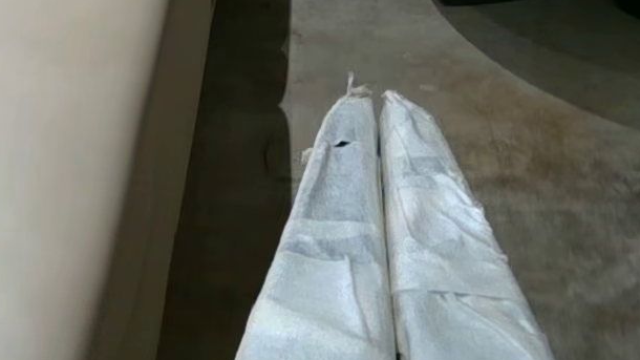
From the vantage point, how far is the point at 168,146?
617 millimetres

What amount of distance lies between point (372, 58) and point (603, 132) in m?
0.409

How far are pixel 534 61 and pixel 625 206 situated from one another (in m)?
0.345

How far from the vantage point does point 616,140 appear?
3.588 ft

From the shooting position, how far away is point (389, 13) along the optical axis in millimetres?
1312

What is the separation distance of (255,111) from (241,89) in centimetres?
6.0

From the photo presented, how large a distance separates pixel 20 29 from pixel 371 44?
804 millimetres

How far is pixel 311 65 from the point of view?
1.191m

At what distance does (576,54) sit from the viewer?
1.242 metres

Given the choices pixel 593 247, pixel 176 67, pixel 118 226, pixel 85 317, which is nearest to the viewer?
pixel 85 317

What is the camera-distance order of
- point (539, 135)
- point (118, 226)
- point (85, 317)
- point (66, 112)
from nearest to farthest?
point (85, 317) → point (118, 226) → point (66, 112) → point (539, 135)

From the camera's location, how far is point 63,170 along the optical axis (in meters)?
0.431

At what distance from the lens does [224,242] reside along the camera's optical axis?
3.039 feet

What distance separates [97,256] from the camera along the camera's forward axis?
40.0 cm

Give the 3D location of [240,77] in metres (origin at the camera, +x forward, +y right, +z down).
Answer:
(1.166, -0.139, -0.179)

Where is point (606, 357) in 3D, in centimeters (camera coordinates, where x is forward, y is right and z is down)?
(83.3, 34.7, 21.4)

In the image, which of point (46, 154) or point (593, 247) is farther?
point (593, 247)

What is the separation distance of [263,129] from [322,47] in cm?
24.1

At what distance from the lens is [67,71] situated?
49.3 centimetres

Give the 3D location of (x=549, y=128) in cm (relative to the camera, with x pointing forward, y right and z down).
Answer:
(110.3, 37.1, -8.4)

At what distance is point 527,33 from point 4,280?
1124mm

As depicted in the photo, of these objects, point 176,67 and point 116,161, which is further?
point 176,67

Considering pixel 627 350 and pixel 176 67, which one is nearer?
pixel 176 67
